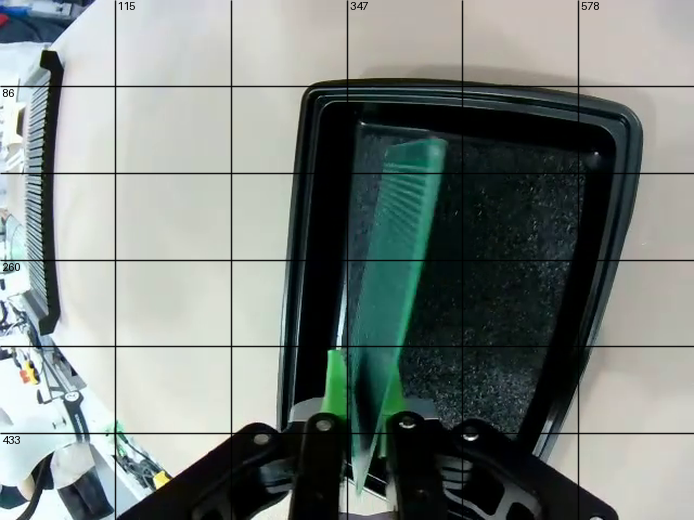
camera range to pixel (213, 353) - 282 mm
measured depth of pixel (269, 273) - 233 mm
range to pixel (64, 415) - 667 mm
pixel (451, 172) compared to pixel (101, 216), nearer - pixel (451, 172)
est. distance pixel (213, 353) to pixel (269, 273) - 97 mm
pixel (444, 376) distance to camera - 169 mm
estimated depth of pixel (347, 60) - 181 mm
